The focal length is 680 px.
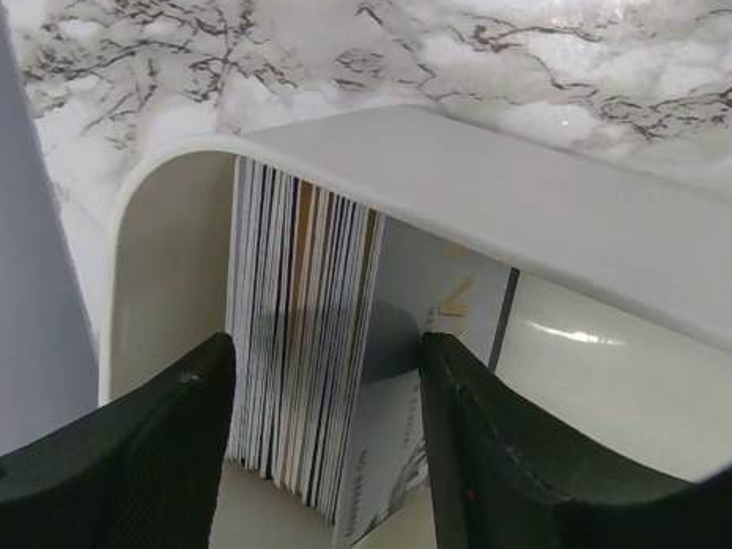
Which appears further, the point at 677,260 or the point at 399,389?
the point at 399,389

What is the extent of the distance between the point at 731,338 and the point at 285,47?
0.15 metres

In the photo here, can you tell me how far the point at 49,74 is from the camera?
0.792 ft

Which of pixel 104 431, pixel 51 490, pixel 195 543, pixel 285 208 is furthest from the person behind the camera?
pixel 285 208

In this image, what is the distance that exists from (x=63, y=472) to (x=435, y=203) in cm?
6.6

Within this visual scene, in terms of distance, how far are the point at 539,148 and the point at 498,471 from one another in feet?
0.36

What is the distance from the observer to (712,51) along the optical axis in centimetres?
14.9

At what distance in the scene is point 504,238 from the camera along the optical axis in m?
0.10

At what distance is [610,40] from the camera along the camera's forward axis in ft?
0.52

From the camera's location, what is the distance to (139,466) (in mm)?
83

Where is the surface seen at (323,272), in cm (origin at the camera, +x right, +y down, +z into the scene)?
(-0.8, 0.0, 13.4)

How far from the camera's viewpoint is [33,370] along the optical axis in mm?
296

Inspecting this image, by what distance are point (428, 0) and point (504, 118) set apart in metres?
0.04

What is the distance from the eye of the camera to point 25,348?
29.4 centimetres

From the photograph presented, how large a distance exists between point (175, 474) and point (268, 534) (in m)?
0.07

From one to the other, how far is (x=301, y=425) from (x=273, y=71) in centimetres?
10.6

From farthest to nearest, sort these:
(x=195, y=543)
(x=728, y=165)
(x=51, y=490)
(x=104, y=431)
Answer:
(x=728, y=165) → (x=195, y=543) → (x=104, y=431) → (x=51, y=490)

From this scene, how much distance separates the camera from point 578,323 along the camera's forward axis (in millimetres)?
179

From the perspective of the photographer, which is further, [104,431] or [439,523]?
[439,523]

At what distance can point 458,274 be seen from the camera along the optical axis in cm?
15.0

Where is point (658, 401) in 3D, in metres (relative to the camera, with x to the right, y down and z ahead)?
(0.075, 0.033, 0.176)

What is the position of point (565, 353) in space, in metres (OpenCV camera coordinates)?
(0.053, 0.021, 0.183)
